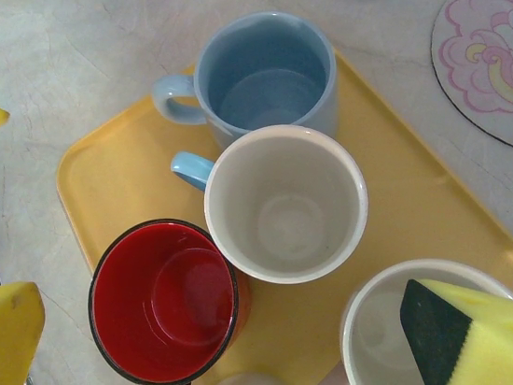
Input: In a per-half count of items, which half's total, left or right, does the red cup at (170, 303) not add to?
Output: right
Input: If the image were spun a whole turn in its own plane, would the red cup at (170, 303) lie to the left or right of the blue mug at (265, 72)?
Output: left
